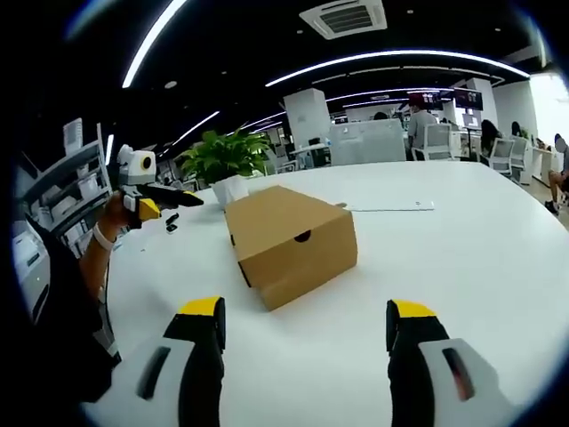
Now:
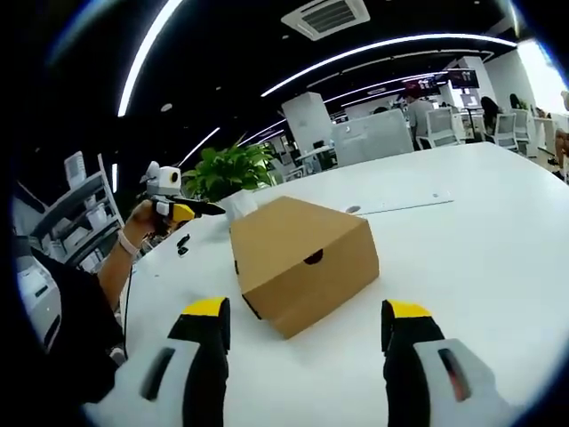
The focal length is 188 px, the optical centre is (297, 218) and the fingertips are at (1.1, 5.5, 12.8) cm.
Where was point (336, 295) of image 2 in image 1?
[318, 275]
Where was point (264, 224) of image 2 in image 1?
[258, 207]
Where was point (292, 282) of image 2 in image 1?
[282, 256]
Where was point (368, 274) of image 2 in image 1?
[347, 260]
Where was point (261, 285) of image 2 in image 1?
[256, 254]
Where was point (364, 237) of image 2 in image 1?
[347, 226]
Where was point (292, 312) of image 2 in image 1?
[279, 284]
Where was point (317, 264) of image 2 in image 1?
[305, 243]
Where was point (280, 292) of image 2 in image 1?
[271, 263]
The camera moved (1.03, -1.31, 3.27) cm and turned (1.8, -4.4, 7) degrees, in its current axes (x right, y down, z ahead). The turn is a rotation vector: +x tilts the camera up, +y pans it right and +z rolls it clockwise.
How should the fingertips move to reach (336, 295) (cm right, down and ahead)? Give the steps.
In image 1: (318, 275)
Lens distortion: too large to triangulate
Depth by eye: about 21.0 cm
Right of the camera: about 4.7 cm
Down from the camera: about 9.3 cm
From the fingertips = (right, down, depth) - fingertips = (4.7, 9.3, 21.0) - (1.1, 5.5, 12.8) = (3.6, 3.8, 8.2) cm
Would the fingertips close on that exact spot? no
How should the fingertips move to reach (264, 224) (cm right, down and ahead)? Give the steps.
In image 1: (258, 207)
Lens distortion: small
Corrected for the turn = (258, 207) rotated by (-1.8, 4.4, -7) degrees = (272, 217)
Parallax in x = 272 - 264 = 8 px, too small to triangulate
Depth by eye: about 33.3 cm
Right of the camera = (x - centre x) * depth / focal length = (264 - 297) * 33.3 / 188 = -5.8 cm
Down from the camera = (y - centre y) * depth / focal length = (224 - 218) * 33.3 / 188 = 1.1 cm
From the fingertips = (right, down, depth) - fingertips = (-5.8, 1.1, 33.3) - (1.1, 5.5, 12.8) = (-6.9, -4.4, 20.5) cm
Would the fingertips close on that exact spot? no
